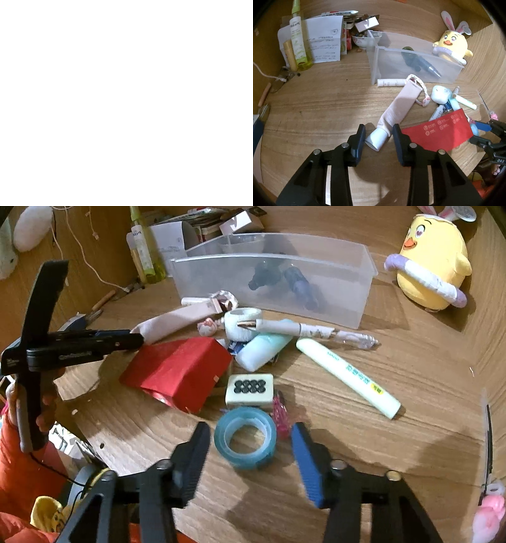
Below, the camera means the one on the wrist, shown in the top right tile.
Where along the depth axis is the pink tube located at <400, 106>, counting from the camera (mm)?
approximately 142mm
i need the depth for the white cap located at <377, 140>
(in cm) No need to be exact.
approximately 11cm
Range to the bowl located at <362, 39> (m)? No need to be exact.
approximately 0.26m
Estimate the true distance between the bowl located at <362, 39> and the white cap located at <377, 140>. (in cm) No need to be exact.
approximately 29cm
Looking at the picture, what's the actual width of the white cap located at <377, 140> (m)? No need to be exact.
approximately 0.02m
